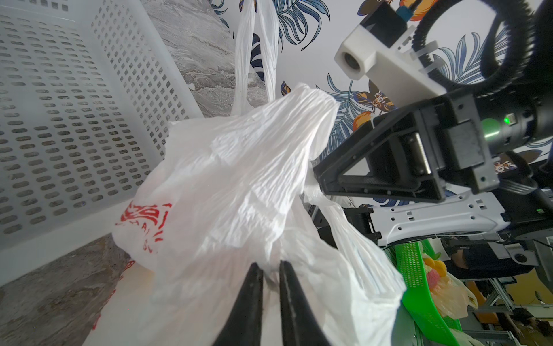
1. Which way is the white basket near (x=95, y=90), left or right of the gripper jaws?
left
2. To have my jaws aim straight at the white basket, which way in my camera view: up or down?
up
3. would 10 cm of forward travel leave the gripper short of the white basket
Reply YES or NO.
YES.
